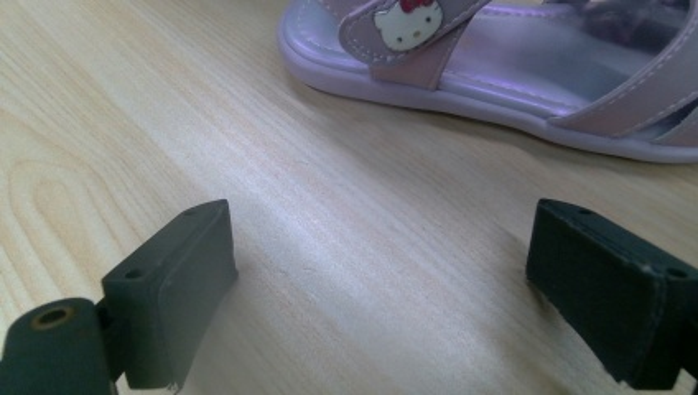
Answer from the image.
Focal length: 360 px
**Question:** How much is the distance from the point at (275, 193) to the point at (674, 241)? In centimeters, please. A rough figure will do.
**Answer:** Straight line: 12 cm.

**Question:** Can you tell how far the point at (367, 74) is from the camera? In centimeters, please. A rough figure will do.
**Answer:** The depth is 12 cm.

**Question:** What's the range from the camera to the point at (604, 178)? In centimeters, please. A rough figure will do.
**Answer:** I'd estimate 11 cm.

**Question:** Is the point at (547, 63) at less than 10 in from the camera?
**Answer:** Yep.

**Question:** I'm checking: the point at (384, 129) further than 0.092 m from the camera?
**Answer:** Yep.

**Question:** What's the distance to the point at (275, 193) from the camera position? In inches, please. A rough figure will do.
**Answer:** It's 4 in away.

